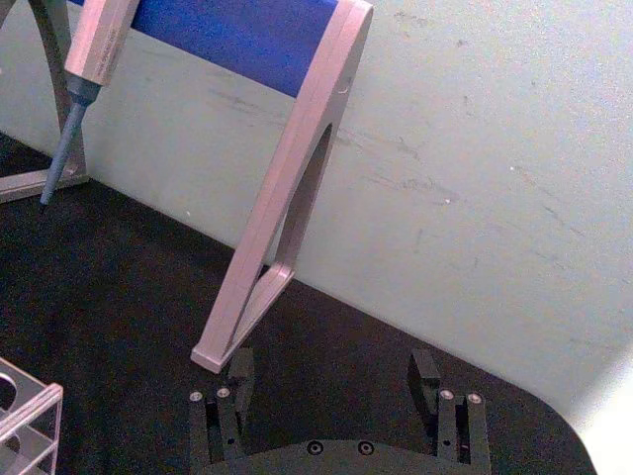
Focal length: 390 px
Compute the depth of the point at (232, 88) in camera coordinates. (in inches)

Along the camera's viewing axis, the point at (232, 88) is 16.0 in out.

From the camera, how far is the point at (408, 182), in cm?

The distance from the camera to the point at (408, 182) is 38.8 cm.

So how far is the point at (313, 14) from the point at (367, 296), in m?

Straight-line distance, the point at (313, 14) to the point at (367, 296): 0.289 m.

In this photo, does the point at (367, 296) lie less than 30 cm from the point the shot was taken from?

Nope

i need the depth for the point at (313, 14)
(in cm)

Relative to the camera, the point at (313, 14) sits at a depth of 25.2 cm.

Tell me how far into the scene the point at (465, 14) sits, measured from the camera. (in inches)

Seen from the camera, the point at (465, 14) lies at a depth of 12.9 in.

